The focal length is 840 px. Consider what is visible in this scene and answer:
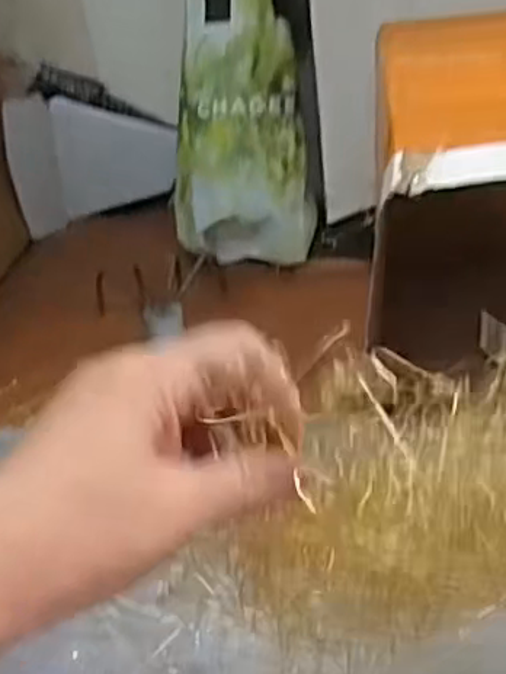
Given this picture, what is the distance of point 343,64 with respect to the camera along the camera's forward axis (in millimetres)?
775

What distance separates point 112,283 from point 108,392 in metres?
0.570

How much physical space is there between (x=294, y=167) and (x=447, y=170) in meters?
0.313

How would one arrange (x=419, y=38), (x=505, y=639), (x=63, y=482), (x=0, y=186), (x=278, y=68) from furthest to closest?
(x=0, y=186) → (x=278, y=68) → (x=419, y=38) → (x=505, y=639) → (x=63, y=482)

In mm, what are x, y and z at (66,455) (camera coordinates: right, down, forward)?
(-51, 33, 230)

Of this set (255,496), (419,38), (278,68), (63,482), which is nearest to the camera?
(63,482)

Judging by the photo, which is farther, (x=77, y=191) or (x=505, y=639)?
(x=77, y=191)

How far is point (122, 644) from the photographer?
464mm

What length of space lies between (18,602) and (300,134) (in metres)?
0.658

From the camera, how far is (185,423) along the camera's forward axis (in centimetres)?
25.7

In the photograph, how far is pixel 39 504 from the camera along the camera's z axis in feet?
0.729

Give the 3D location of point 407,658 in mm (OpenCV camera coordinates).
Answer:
(86, 178, 448)

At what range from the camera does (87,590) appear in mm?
225

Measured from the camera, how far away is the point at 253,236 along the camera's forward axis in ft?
2.781

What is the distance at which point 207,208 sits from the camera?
2.659 ft

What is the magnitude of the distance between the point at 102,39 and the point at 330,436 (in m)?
0.739

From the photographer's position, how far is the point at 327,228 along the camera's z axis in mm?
859

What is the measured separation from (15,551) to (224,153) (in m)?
0.617

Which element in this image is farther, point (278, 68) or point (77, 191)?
point (77, 191)

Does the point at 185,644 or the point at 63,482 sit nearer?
the point at 63,482

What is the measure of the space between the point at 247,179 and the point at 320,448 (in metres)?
0.538

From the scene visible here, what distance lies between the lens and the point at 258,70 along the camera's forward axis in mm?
775

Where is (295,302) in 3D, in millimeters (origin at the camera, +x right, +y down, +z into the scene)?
(41, -32, 816)
